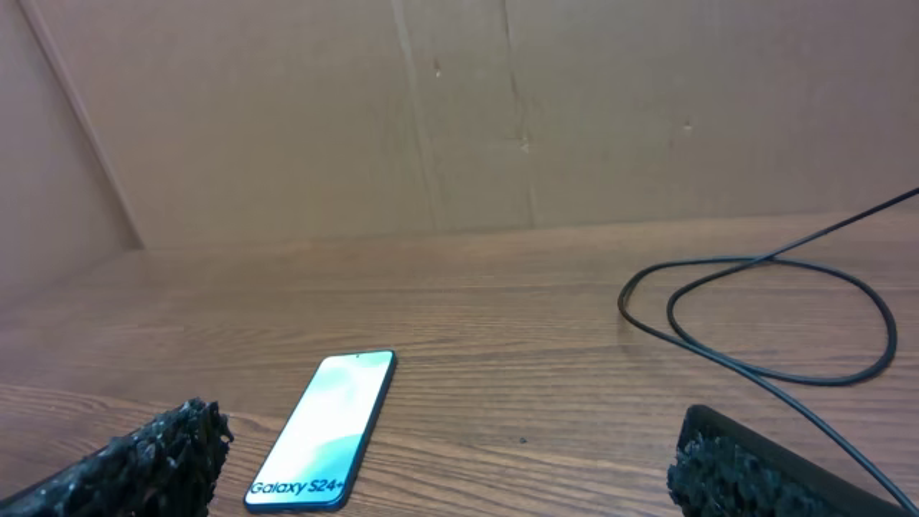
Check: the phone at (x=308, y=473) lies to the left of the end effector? Yes
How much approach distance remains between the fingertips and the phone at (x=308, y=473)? Looks like 16.1 centimetres.
